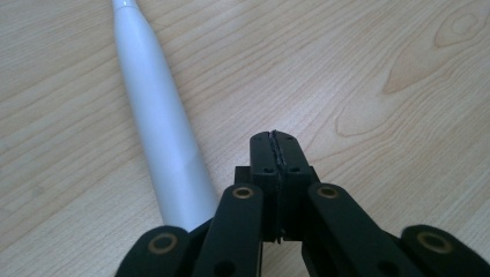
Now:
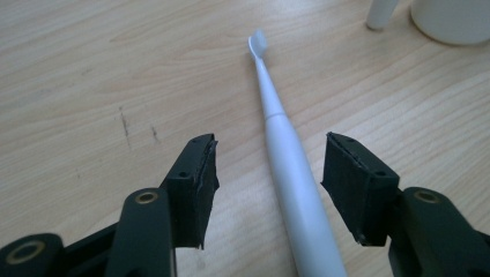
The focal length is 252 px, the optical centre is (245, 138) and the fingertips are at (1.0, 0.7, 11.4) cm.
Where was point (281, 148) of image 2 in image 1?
[129, 43]
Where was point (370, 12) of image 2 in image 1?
out of view
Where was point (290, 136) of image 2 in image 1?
[143, 33]
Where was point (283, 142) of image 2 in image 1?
[131, 36]
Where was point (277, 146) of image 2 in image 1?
[125, 41]
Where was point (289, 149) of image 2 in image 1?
[138, 42]
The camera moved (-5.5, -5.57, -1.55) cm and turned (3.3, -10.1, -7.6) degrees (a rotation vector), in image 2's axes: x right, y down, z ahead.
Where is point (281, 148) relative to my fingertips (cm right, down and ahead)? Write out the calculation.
In image 1: (129, 43)
Lens distortion: small
Corrected for the turn = (129, 43) rotated by (-3.3, 10.1, 7.6) degrees = (192, 54)
Disparity in y = 54 − 148 = -94 px
Pixels from centre = 54 − 138 = -84 px
Depth = (focal length × move down − pixels from centre × move ahead) / disparity = (252 × (-5.57) − (-84) × (-1.55)) / (-94) = (-1403.64 − 130.2) / (-94) = -1533.84 / (-94) = 16.3 cm
Right of the camera = (x − centre x) × depth / focal length = (281 − 245) × 16.3 / 252 = 2.3 cm
Down from the camera = (y − centre y) × depth / focal length = (148 − 138) × 16.3 / 252 = 0.6 cm
From the fingertips = (right, down, depth) − fingertips = (2.3, 0.6, 16.3) − (1.0, 0.7, 11.4) = (1.3, -0.1, 4.9) cm
Between the fingers? no
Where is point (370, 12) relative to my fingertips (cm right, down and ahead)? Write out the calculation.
In image 1: out of view, so can't triangulate
Depth by eye ≈ 20.9 cm
Right of the camera ≈ 10.5 cm
Down from the camera ≈ -10.7 cm
From the fingertips = (right, down, depth) − fingertips = (10.5, -10.7, 20.9) − (1.0, 0.7, 11.4) = (9.5, -11.4, 9.5) cm
Between the fingers? no
